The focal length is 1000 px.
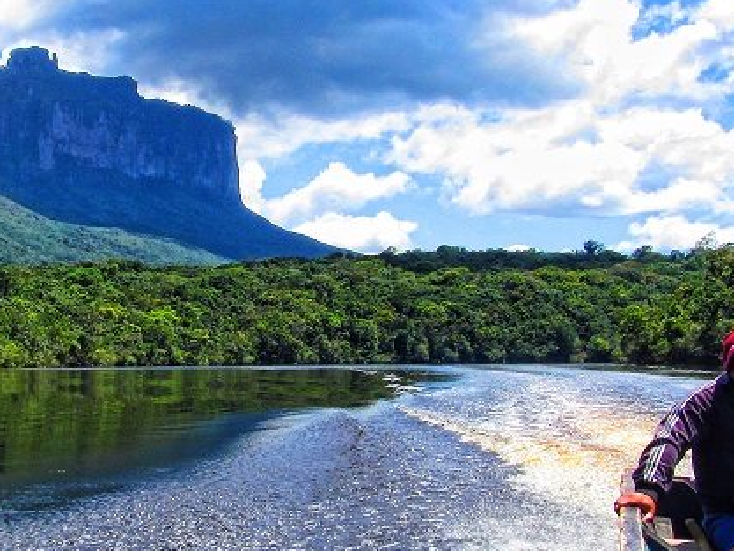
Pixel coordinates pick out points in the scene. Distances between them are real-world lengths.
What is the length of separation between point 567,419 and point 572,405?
4.50 m

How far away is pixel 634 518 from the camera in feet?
19.9

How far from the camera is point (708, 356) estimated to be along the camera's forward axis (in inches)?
2858

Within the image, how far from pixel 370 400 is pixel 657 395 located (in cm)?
951

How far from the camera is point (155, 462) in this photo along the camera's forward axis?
17.4 m

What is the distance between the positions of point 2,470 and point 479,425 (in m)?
12.5

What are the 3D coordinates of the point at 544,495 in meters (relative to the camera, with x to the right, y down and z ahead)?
(2.46, 3.11, 14.33)

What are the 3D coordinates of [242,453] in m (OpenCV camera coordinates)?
(-2.44, 3.44, 19.09)

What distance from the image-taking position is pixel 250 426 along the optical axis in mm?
24560

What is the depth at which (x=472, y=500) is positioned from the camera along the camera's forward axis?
1384 cm

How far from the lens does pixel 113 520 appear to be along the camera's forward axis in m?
11.7

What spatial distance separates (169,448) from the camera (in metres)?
19.7

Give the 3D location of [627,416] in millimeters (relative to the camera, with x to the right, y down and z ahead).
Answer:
(6609, 3660, 26522)

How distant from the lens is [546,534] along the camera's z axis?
11.5m

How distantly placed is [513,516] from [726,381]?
682 centimetres

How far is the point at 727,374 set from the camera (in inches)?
246

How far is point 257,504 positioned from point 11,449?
24.8 ft
